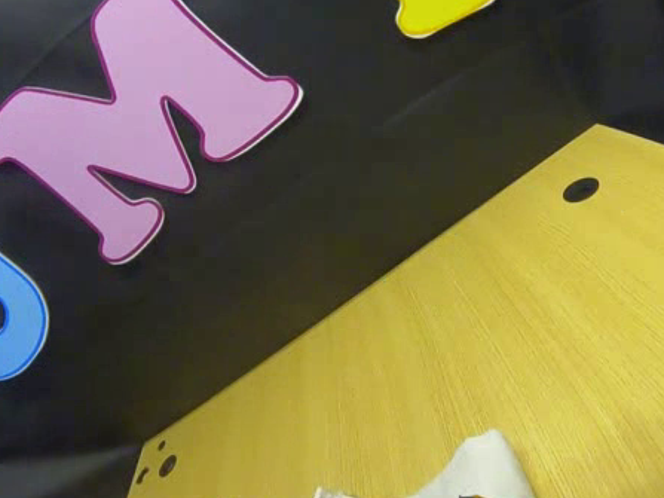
The z-distance from the camera to the worktop at (663, 323) is 36.2 cm.
Comparing the spot at (611, 199) and the spot at (332, 235), the smaller distance from the camera belongs to the spot at (611, 199).
The spot at (372, 332) has a depth from the camera of 71.1 cm.
The depth of the spot at (553, 0) exceeds that of the spot at (173, 18) by 12.1 cm.
The distance of the spot at (332, 235) from the worktop at (663, 323) is about 51.4 cm.
From the lens, the spot at (33, 192) is about 56.7 cm away.
Straight-line distance, the spot at (33, 192) to the spot at (447, 311): 60.7 cm.
The camera depth at the spot at (447, 311) is 62.7 cm.
